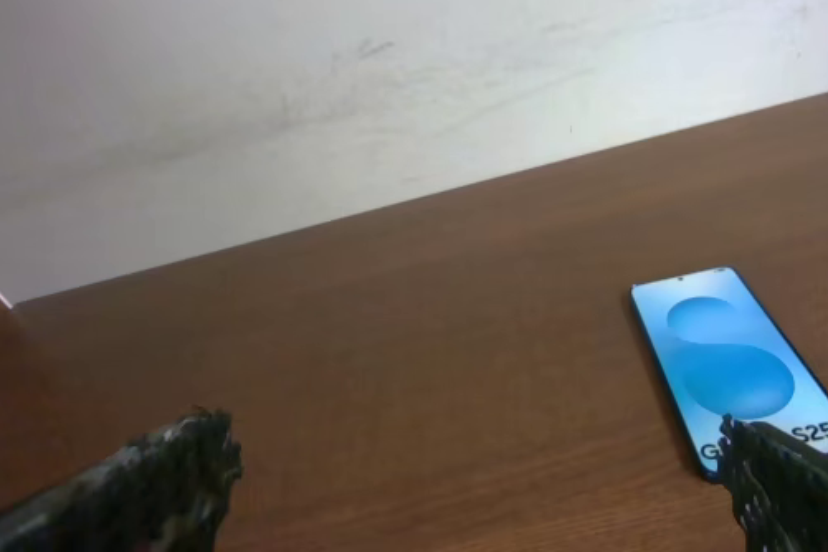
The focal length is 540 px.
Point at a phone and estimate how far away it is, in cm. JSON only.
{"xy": [737, 372], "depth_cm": 30.2}
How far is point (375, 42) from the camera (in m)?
0.548
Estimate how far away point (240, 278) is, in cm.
57.2
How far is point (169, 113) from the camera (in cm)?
56.3
